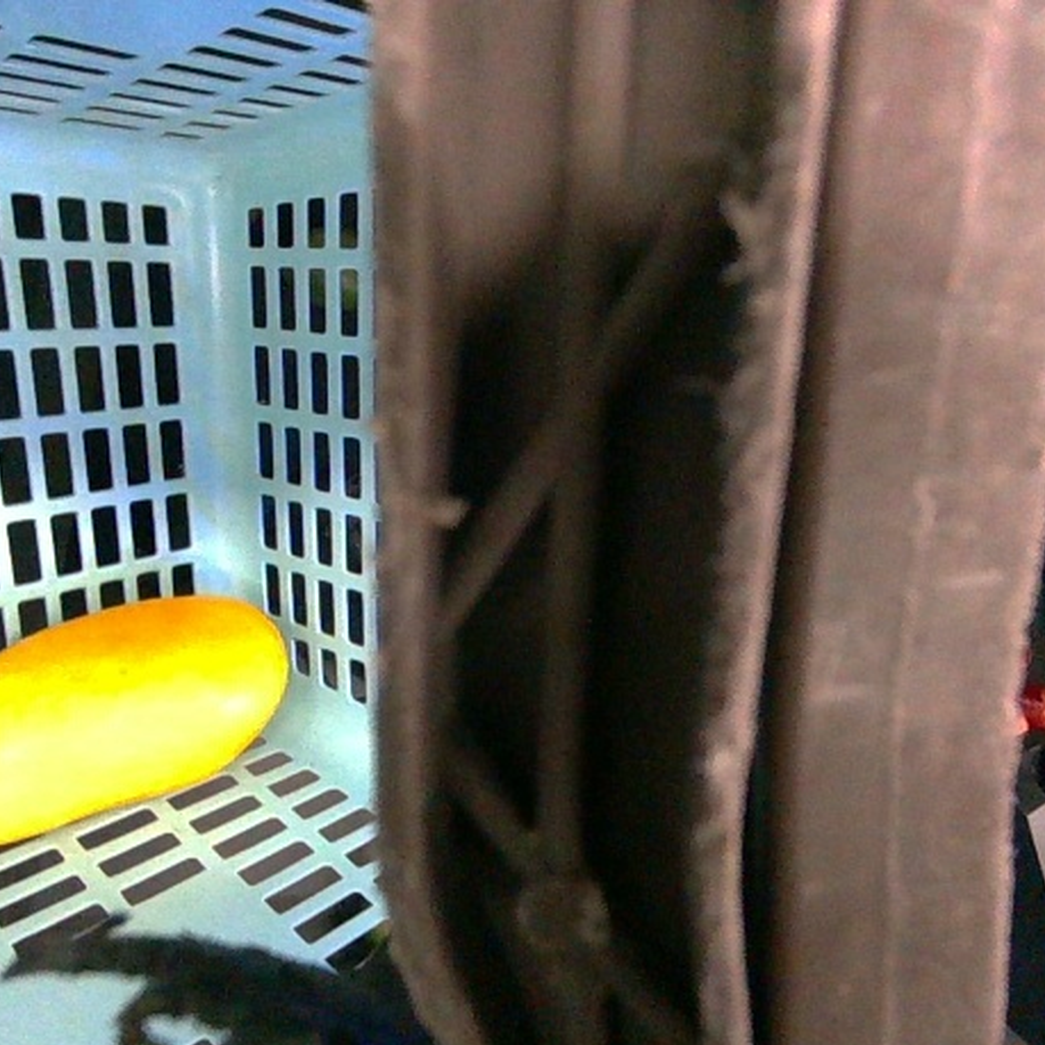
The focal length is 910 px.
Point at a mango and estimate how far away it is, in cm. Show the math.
Location: (124, 704)
Edge pixels: (72, 623), (130, 802)
Size in the image = √((130 − 72)² + (802 − 623)²) = 188 px
True size ≈ 6.3 cm
Distance from the camera = focal length × true size / size in the image = 910 × 6.3 / 188 = 30.5 cm
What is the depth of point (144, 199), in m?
0.306
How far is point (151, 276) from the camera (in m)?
0.314
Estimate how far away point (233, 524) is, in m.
0.355
